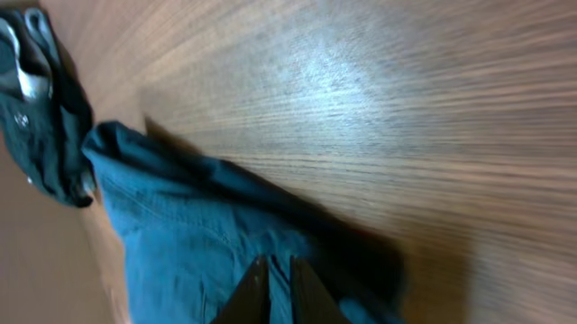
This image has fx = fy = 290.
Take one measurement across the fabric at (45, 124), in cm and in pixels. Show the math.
True size ~ 24.8 cm
Opposite edges: (45, 19), (45, 193)
Apparent size = 193 - 19 = 174 px
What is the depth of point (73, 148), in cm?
39.3
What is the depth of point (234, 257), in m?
0.14
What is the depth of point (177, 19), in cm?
16.5
